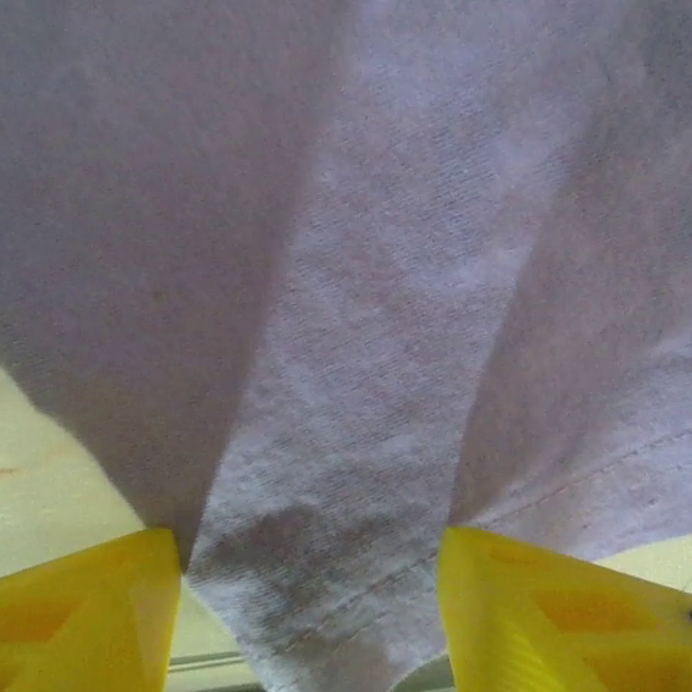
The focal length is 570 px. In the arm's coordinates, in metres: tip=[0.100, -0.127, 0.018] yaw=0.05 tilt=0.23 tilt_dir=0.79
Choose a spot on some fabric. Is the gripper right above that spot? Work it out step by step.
Fabric: at (389, 270)
Going straight down, the gripper lands at: (306, 548)
Gap right in the picture: about 0.013 m
Gap up in the picture: about 0.046 m
Picture right, in the arm's axes = (cos(yaw), sin(yaw)) = (cos(0.05), sin(0.05)) = (0.999, 0.050)
Picture up, in the arm's axes = (-sin(yaw), cos(yaw)) = (-0.050, 0.999)
Move = gap right * picture right + gap up * picture up = 0.013 * (0.999, 0.050) + 0.046 * (-0.050, 0.999) = (0.011, 0.047) m
New position = tip + move = (0.100, -0.127) + (0.011, 0.047) = (0.111, -0.080) m
Distance to move = sqrt(0.011^2 + 0.047^2) = 0.048 m
Lined up (within 0.02 m)? 0.048 >= 0.02, so no
